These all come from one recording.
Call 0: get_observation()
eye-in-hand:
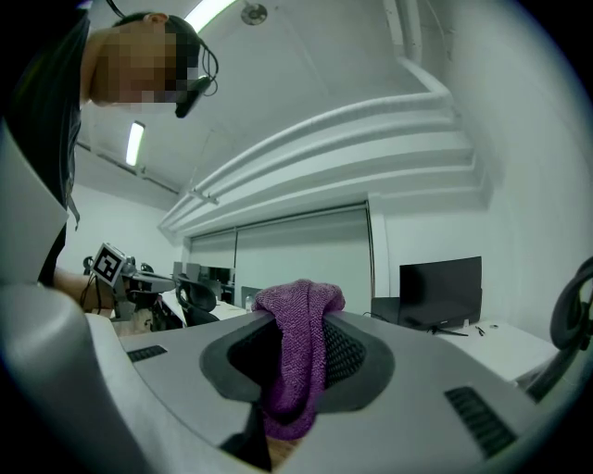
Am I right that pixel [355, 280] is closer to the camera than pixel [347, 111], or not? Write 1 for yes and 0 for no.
0
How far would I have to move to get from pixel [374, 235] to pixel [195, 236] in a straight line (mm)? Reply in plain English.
My estimate is 3244 millimetres.
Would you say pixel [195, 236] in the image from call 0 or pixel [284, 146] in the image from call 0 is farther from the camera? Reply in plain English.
Pixel [195, 236] in the image from call 0.
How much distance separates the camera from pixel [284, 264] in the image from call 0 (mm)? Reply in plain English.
1494 millimetres, roughly.
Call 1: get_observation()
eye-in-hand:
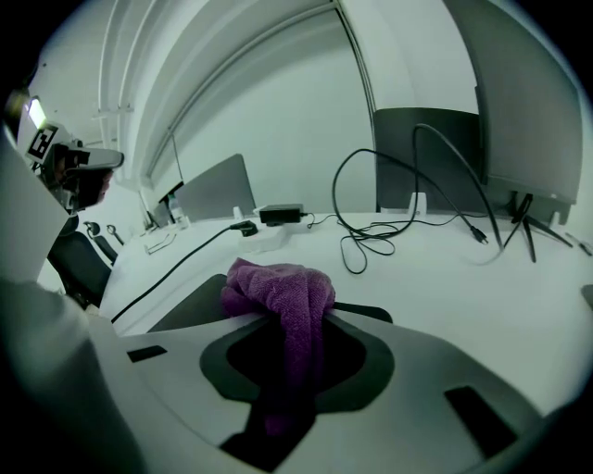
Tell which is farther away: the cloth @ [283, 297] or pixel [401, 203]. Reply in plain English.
Probably pixel [401, 203].
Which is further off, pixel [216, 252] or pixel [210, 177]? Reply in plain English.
Pixel [210, 177] is the more distant one.
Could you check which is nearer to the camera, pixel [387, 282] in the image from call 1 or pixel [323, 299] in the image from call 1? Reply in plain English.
Pixel [323, 299] in the image from call 1 is in front.
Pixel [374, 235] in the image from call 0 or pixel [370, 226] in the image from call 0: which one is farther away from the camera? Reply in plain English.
It's pixel [370, 226] in the image from call 0.
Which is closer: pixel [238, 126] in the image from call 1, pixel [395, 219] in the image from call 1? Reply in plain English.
Looks like pixel [395, 219] in the image from call 1.
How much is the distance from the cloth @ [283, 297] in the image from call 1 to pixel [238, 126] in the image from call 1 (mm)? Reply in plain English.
I'd say 977 millimetres.
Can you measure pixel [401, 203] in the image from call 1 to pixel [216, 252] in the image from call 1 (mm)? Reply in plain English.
About 467 millimetres, straight-line.
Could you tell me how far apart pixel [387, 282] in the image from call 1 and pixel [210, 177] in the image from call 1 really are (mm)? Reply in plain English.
The distance is about 734 millimetres.
